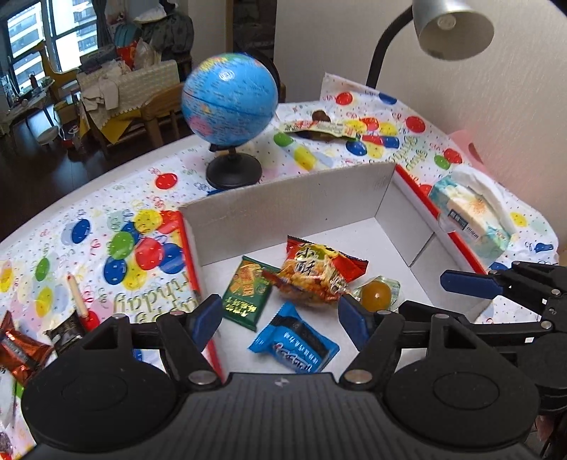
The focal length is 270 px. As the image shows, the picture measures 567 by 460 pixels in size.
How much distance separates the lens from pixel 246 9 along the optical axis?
3.361m

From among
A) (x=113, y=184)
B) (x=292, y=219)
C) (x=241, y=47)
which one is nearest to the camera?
(x=292, y=219)

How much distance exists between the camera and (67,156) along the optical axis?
1718 mm

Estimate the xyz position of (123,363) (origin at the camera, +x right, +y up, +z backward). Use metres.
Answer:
(-0.044, -0.035, -0.058)

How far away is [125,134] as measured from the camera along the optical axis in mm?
1616

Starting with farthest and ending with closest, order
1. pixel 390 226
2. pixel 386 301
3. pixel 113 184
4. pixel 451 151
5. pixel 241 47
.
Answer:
1. pixel 241 47
2. pixel 451 151
3. pixel 113 184
4. pixel 390 226
5. pixel 386 301

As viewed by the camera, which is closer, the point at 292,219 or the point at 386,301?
the point at 386,301

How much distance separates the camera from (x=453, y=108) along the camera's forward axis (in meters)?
0.544

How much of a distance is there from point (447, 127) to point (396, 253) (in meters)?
0.497

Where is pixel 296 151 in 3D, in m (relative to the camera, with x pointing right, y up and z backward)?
(0.029, 0.152, -0.463)

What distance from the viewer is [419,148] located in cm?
49.7

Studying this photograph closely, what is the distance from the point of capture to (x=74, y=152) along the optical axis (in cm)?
174.0

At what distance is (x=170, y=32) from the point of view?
1.300m

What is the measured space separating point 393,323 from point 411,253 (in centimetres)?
28.1

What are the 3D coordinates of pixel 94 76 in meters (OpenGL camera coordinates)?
(-1.536, 1.316, -1.479)

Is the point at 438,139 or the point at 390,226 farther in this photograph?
the point at 438,139

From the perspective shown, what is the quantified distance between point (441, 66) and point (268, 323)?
73.9 cm

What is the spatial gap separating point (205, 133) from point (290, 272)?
0.710 feet

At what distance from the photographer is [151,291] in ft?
1.001

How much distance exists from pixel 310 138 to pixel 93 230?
45.6 cm

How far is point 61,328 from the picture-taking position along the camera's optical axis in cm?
22.9

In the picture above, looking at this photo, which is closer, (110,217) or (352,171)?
(352,171)

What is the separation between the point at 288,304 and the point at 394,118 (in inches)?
19.17
